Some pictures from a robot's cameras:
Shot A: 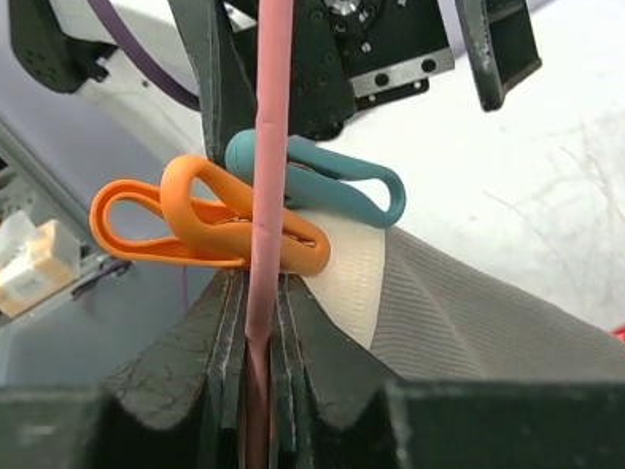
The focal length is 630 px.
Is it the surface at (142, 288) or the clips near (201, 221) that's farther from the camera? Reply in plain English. Of the pair the surface at (142, 288) and the clips near (201, 221), the one farther out is the surface at (142, 288).
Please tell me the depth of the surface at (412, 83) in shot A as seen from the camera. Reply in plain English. The surface at (412, 83) in shot A has a depth from the camera of 10.5 inches.
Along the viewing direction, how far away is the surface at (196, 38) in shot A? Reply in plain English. The distance from the camera to the surface at (196, 38) in shot A comes out to 8.9 inches.
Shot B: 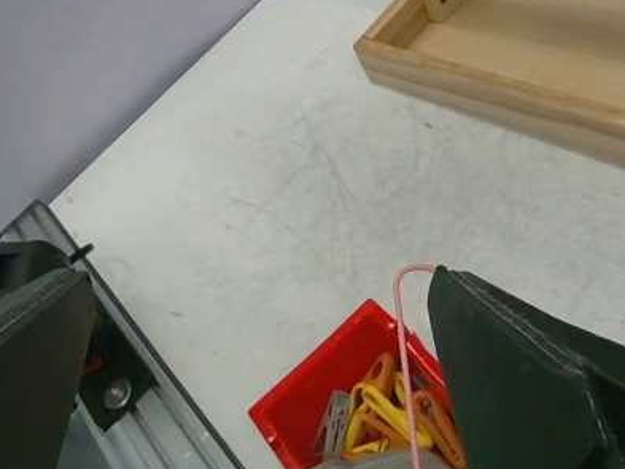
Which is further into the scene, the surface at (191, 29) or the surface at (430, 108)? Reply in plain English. Between the surface at (430, 108) and the surface at (191, 29), the one that lies farther from the camera is the surface at (191, 29).
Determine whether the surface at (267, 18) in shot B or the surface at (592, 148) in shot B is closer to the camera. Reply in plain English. From the camera's viewpoint, the closer of the surface at (267, 18) in shot B and the surface at (592, 148) in shot B is the surface at (592, 148) in shot B.
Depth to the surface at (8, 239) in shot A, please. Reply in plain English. From the lens, the surface at (8, 239) in shot A is about 36.8 inches away.
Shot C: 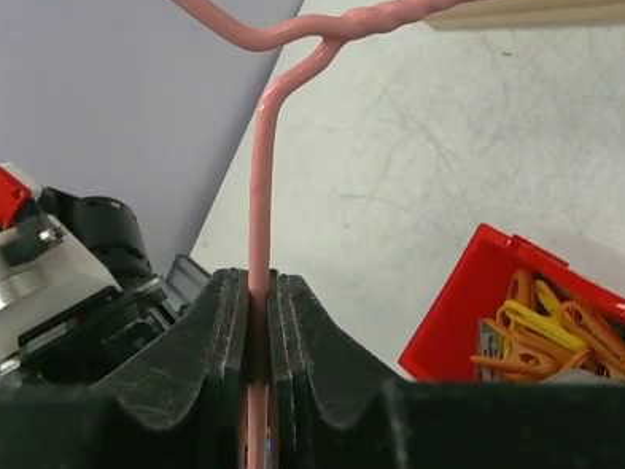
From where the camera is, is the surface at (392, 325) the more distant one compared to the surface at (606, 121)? Yes
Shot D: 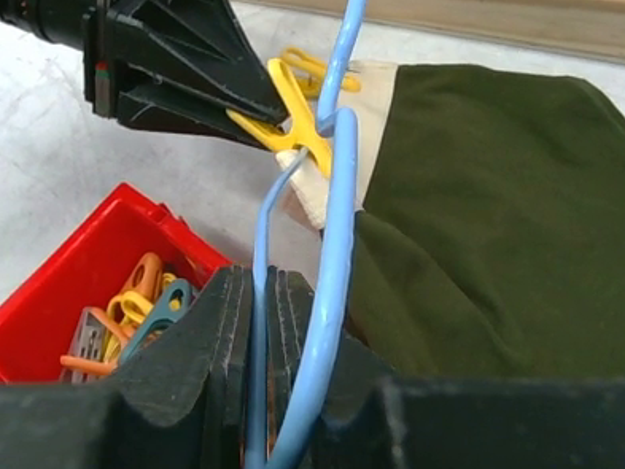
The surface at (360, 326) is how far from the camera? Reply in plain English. The camera depth at the surface at (360, 326) is 12.5 inches.
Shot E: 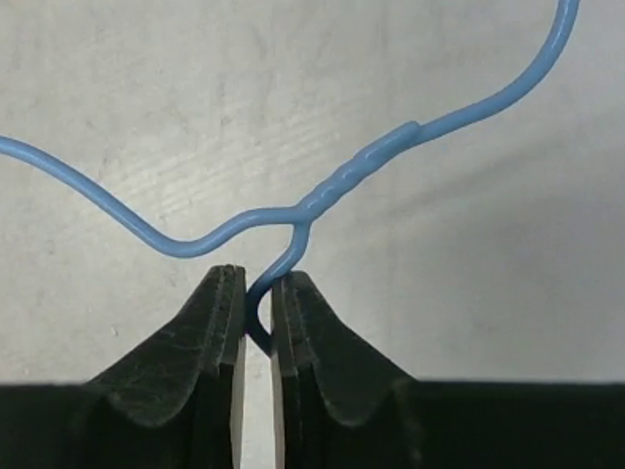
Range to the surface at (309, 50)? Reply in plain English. Relative to the camera, the surface at (309, 50) sits at a depth of 11.0 inches.
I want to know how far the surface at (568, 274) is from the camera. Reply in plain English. From the viewpoint of this photo, the surface at (568, 274) is 10.9 inches away.
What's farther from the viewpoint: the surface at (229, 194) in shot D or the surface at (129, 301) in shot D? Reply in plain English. Depth comparison of the surface at (229, 194) in shot D and the surface at (129, 301) in shot D: the farther is the surface at (229, 194) in shot D.
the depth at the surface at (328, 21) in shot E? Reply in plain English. The range from the camera to the surface at (328, 21) in shot E is 10.9 inches.
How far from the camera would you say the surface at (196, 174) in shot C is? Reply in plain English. In camera coordinates, the surface at (196, 174) in shot C has a depth of 34.8 inches.
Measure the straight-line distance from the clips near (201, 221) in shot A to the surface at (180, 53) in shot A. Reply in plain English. The surface at (180, 53) in shot A lies at a distance from the clips near (201, 221) in shot A of about 12.6 inches.
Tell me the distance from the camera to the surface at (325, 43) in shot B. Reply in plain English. The surface at (325, 43) in shot B sits 30.1 inches from the camera.
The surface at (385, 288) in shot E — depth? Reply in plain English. The depth of the surface at (385, 288) in shot E is 11.2 inches.
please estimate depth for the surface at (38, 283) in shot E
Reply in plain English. Judging by eye, the surface at (38, 283) in shot E is 12.0 inches from the camera.
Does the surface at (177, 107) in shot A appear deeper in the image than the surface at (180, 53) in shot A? Yes
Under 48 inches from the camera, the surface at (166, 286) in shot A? Yes
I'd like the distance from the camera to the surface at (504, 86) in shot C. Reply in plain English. The surface at (504, 86) in shot C lies at roughly 22.5 inches from the camera.
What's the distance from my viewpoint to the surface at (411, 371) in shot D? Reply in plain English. In camera coordinates, the surface at (411, 371) in shot D has a depth of 12.2 inches.
